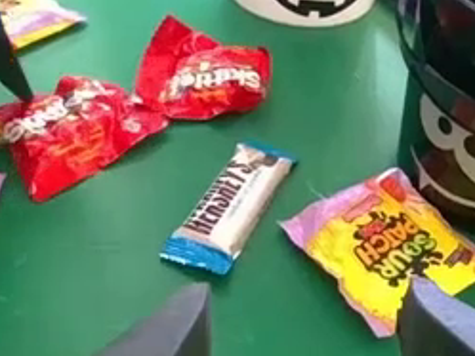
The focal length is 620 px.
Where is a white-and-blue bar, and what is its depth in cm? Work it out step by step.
Position in the image: (226, 210)
Endpoints: (202, 194), (255, 225)
Apparent size = sqrt((255 - 202)^2 + (225 - 194)^2) = 61 px
True size ≈ 3.1 cm
Distance = focal length * true size / apparent size = 620 * 3.1 / 61 = 31.5 cm
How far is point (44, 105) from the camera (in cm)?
33.8
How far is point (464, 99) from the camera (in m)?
0.255
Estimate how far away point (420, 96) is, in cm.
29.1
